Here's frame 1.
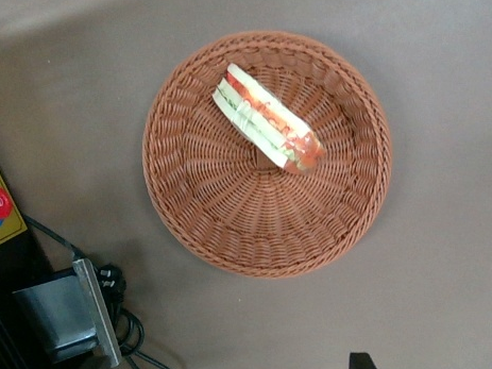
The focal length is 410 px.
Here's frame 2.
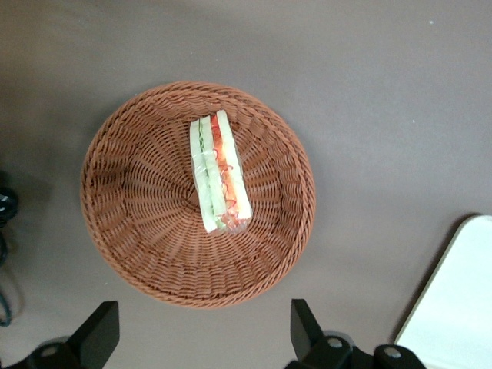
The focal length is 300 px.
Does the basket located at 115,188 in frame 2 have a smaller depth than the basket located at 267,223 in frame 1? yes
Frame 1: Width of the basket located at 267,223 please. 29.5 cm
